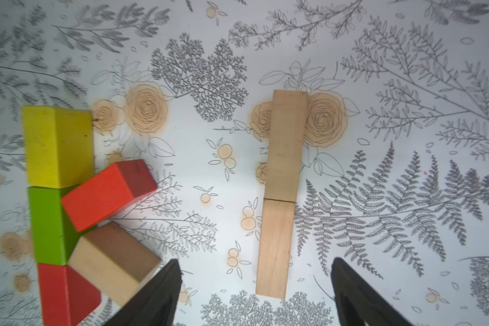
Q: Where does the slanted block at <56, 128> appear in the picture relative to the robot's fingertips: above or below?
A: The slanted block at <56, 128> appears above the robot's fingertips in the picture.
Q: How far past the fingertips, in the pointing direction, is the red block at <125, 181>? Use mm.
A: Looks like 53 mm.
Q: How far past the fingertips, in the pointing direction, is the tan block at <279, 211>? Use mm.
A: Looks like 47 mm.
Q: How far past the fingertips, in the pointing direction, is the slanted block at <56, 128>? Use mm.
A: Looks like 72 mm.
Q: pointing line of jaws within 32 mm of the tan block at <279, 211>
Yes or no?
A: yes
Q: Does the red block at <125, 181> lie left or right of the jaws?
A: Pretty sure it's left.
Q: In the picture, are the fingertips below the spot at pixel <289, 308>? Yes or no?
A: No.
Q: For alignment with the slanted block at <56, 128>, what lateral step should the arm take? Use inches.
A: 6.0 in to the left, roughly.
